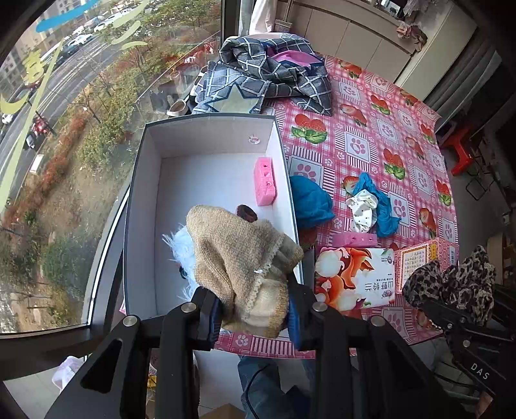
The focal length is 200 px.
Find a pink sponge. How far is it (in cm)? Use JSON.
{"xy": [264, 180], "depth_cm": 29.8}
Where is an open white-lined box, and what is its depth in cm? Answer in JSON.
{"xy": [206, 129], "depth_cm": 28.7}
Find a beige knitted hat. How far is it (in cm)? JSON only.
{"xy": [239, 258], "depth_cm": 8.6}
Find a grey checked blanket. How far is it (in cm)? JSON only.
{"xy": [268, 77], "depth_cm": 37.0}
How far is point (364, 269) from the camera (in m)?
0.248
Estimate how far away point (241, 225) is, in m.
0.091
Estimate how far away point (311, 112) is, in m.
0.415
